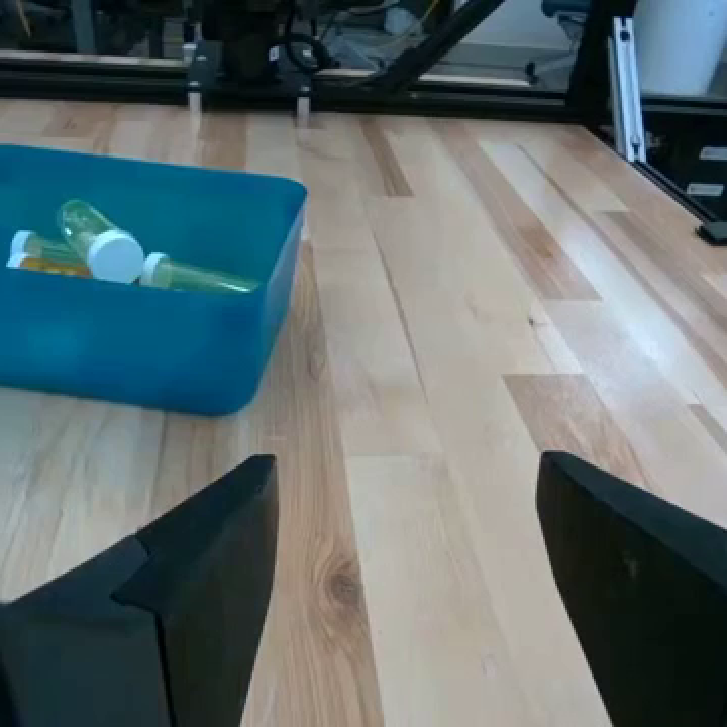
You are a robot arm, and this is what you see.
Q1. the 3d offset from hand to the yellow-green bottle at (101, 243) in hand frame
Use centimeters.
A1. The fingertips need to go 13.0 cm left, 0.7 cm up and 21.1 cm forward.

